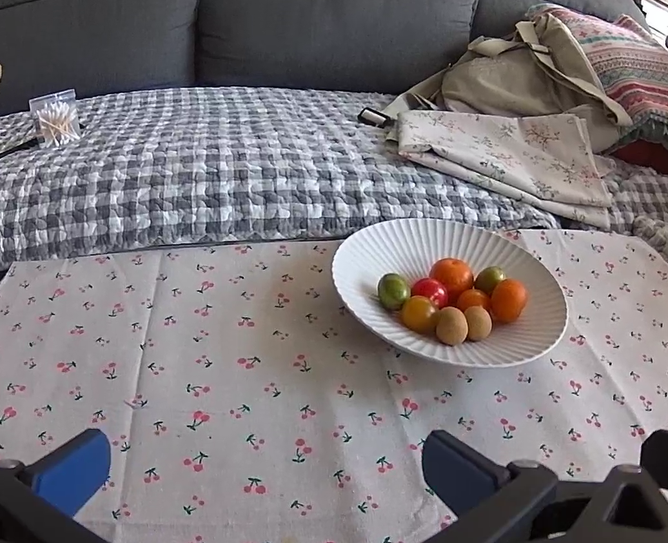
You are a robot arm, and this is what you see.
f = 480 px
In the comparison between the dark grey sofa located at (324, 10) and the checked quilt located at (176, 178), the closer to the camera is the checked quilt.
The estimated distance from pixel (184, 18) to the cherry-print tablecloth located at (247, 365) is eighty-four centimetres.
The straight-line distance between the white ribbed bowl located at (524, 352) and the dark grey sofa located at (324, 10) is eighty-two centimetres.
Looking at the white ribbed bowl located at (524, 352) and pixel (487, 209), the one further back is pixel (487, 209).
